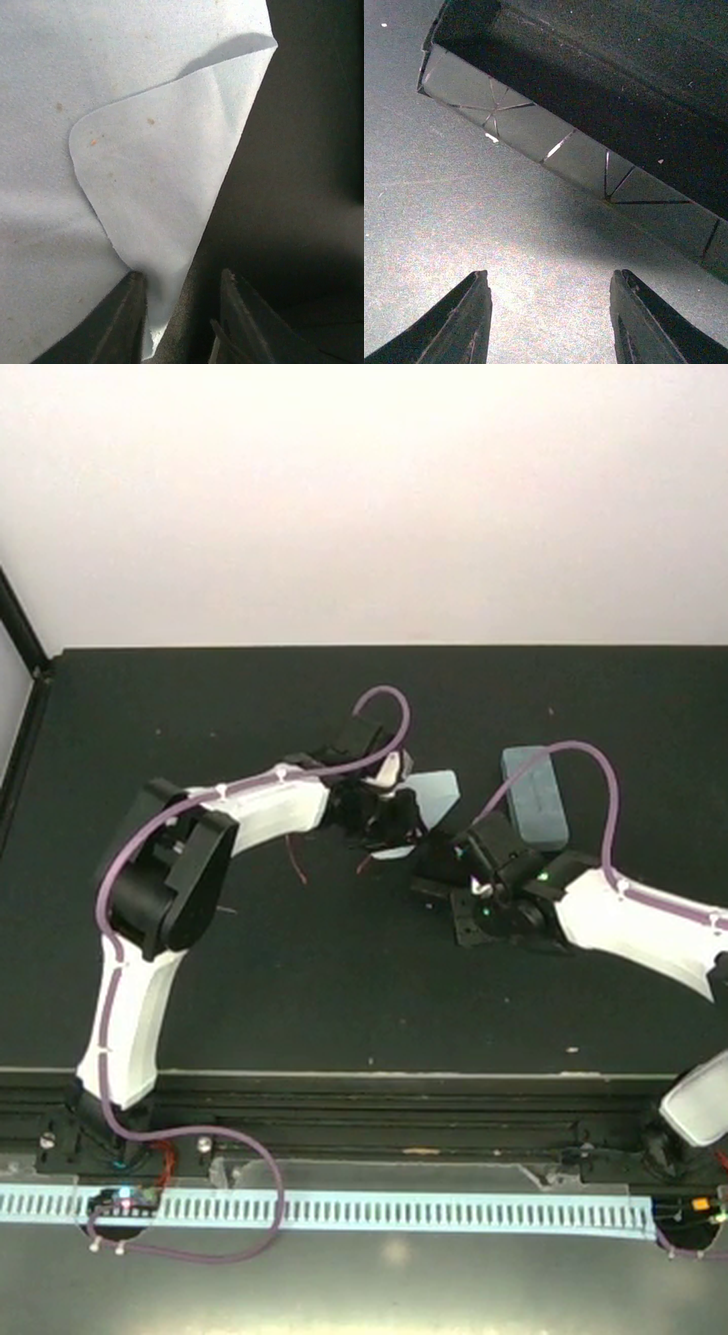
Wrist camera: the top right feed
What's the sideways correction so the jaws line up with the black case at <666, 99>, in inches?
1.9 to the right
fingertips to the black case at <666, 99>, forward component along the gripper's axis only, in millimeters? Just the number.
55
